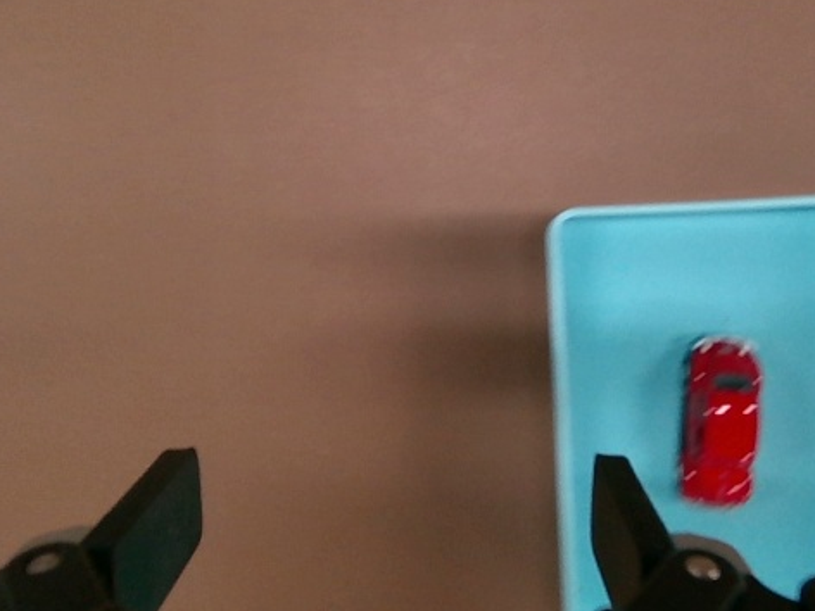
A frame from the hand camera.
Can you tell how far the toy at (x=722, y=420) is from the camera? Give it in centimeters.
41 centimeters
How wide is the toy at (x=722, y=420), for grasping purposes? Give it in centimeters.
5 centimeters
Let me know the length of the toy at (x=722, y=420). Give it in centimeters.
11 centimeters
